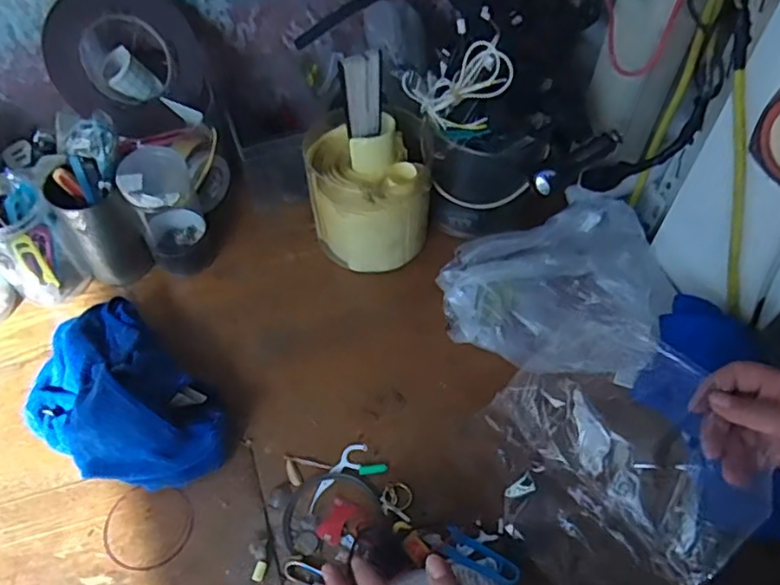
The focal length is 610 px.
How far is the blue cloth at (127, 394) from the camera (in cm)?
54.6
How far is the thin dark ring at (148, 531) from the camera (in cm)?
51.9
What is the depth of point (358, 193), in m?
0.584
